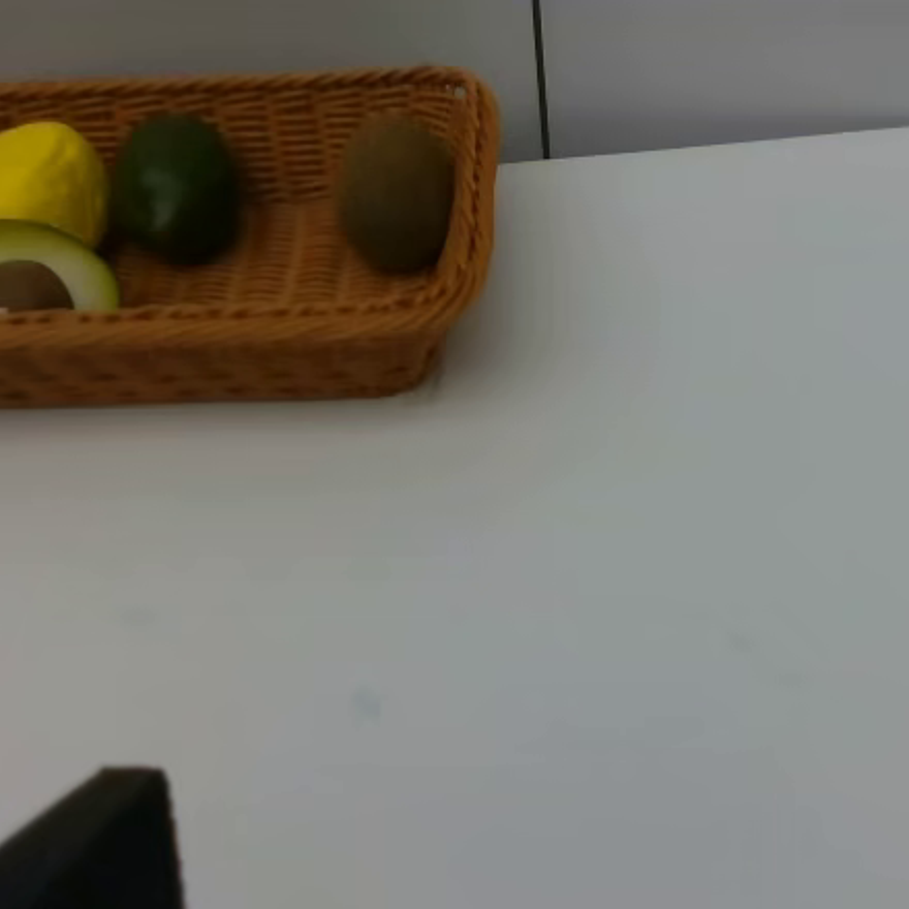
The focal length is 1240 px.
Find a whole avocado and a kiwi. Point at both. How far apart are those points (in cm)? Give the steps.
Whole avocado: pixel (176, 184), depth ≈ 57.8 cm
Kiwi: pixel (397, 191), depth ≈ 55.9 cm
Difference in the image plane ≈ 10.5 cm
Depth difference = 57.8 - 55.9 = 1.9 cm
Straight-line distance = √(difference in the image plane² + depth difference²) = √(10.5² + 1.9²) = 10.7 cm
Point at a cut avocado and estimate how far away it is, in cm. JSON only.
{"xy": [13, 275], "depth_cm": 52.1}
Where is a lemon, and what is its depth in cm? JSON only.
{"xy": [32, 180], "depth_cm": 55.7}
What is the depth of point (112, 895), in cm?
10.5
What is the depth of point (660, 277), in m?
0.594
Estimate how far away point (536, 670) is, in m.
0.444
